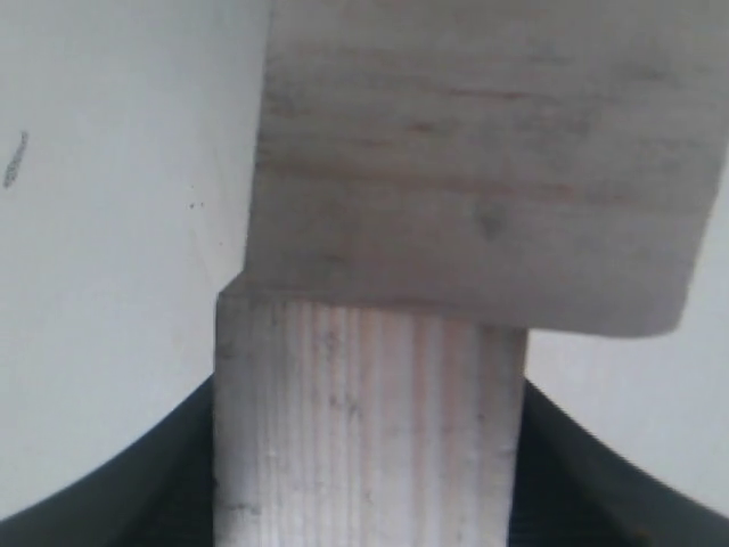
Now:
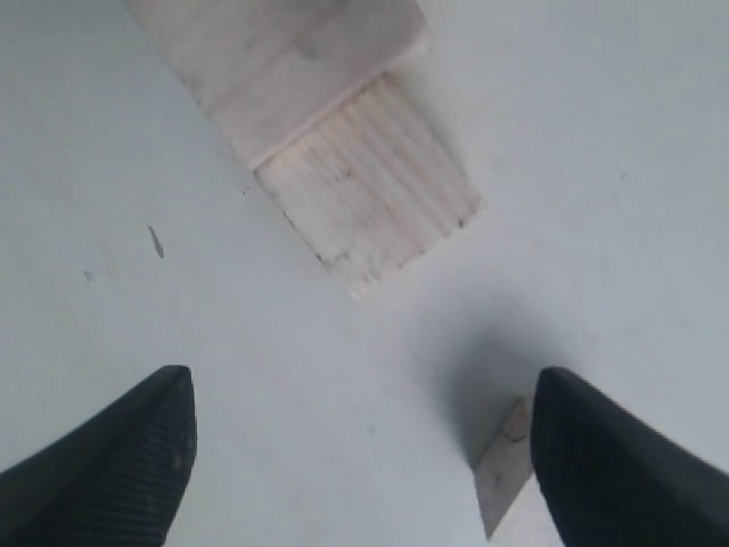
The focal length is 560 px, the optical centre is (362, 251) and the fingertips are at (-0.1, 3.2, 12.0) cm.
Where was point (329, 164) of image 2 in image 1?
[339, 371]
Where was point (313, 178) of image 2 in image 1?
[298, 368]
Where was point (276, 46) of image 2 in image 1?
[456, 167]
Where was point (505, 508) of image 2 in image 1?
out of view
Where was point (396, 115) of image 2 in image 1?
[487, 385]
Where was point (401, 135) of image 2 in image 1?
[471, 416]
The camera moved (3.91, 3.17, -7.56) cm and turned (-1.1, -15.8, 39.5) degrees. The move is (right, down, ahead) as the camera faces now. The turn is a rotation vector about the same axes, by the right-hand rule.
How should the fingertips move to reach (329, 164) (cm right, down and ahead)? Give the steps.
Match in image 1: (339, 371)
Lens distortion: small
With the camera's turn undone = (339, 371) rotated by (1.1, 15.8, -39.5) degrees = (566, 300)
Disparity in x = 566 - 329 = 237 px
Pixels from centre = 566 - 362 = 204 px
Depth = (focal length · move right - pixels from centre · move ahead) / disparity = (560 · 3.91 - 204 · (-7.56)) / 237 = (2189.6 - (-1542.24)) / 237 = 3731.84 / 237 = 15.7 cm
Right of the camera = (x - centre x) · depth / focal length = (329 - 362) · 15.7 / 560 = -0.9 cm
Down from the camera = (y - centre y) · depth / focal length = (164 - 251) · 15.7 / 560 = -2.4 cm
Offset = (right, down, depth) - fingertips = (-0.9, -2.4, 15.7) - (-0.1, 3.2, 12.0) = (-0.8, -5.6, 3.7) cm
Is that point where the fingertips would close? no
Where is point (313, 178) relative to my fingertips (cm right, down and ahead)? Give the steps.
Match in image 1: (298, 368)
Lens distortion: small
With the camera's turn undone = (298, 368) rotated by (1.1, 15.8, -39.5) degrees = (529, 322)
Disparity in x = 529 - 313 = 216 px
Pixels from centre = 529 - 362 = 167 px
Depth = (focal length · move right - pixels from centre · move ahead) / disparity = (560 · 3.91 - 167 · (-7.56)) / 216 = (2189.6 - (-1262.52)) / 216 = 3452.12 / 216 = 16.0 cm
Right of the camera = (x - centre x) · depth / focal length = (313 - 362) · 16.0 / 560 = -1.4 cm
Down from the camera = (y - centre y) · depth / focal length = (178 - 251) · 16.0 / 560 = -2.1 cm
Offset = (right, down, depth) - fingertips = (-1.4, -2.1, 16.0) - (-0.1, 3.2, 12.0) = (-1.3, -5.3, 4.0) cm
Is that point where the fingertips would close? no
